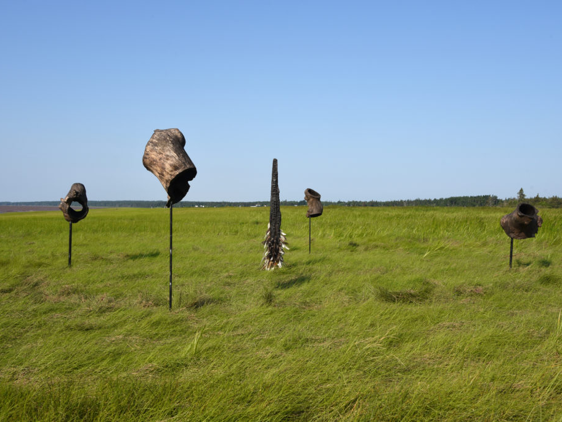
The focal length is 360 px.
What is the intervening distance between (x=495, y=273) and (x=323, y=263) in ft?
14.9

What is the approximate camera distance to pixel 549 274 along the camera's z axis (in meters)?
8.36

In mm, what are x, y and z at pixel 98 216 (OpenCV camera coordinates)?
(-16040, 532, 31771)

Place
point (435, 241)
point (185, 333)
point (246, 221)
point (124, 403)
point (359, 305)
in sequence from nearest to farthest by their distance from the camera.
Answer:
point (124, 403) → point (185, 333) → point (359, 305) → point (435, 241) → point (246, 221)

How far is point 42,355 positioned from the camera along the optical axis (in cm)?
425

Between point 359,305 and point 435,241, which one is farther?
point 435,241

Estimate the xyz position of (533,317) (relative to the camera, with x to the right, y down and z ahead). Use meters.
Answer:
(3.99, 1.68, 5.56)

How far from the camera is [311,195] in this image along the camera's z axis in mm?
12075

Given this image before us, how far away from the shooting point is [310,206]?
12278 millimetres

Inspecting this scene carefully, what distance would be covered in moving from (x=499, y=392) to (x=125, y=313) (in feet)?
17.5

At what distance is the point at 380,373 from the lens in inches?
148

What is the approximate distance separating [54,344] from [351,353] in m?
3.74

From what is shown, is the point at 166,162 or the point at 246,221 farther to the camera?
the point at 246,221

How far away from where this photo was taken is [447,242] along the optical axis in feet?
48.4

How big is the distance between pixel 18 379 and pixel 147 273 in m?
5.89

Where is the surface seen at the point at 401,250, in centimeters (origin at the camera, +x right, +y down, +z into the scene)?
(453, 148, 1333)

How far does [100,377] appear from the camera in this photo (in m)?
3.67

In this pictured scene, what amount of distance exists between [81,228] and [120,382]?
19.9 metres

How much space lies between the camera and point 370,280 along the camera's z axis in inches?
323

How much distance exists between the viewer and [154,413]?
286 cm

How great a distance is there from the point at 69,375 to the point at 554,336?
19.3ft

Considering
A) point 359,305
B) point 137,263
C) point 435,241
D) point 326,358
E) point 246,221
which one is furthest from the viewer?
point 246,221
